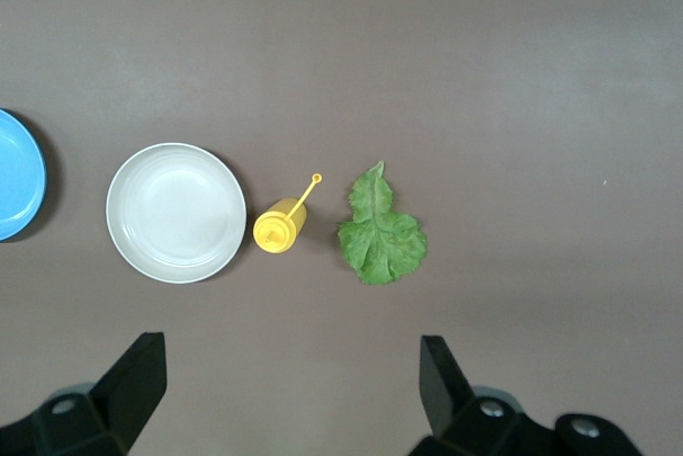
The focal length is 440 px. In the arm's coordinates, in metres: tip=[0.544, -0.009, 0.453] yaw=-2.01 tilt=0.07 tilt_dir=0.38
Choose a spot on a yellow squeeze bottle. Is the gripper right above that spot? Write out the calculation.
Yellow squeeze bottle: pixel (276, 230)
Where the gripper would land: (331, 207)
Gap right in the image ≈ -0.056 m
Gap up in the image ≈ -0.006 m
Image right, in the arm's axes = (cos(yaw), sin(yaw)) = (cos(-2.01), sin(-2.01)) = (-0.425, -0.905)
Image up, in the arm's axes = (-sin(yaw), cos(yaw)) = (0.905, -0.425)
Move = gap right × image right + gap up × image up = -0.056 × (-0.425, -0.905) + (-0.006) × (0.905, -0.425) = (0.018, 0.053) m
Target = tip + move = (0.544, -0.009) + (0.018, 0.053) = (0.562, 0.044) m
Distance to move = √(0.018² + 0.053²) = 0.056 m
Lined up (within 0.02 m)? 0.056 ≥ 0.02, so no
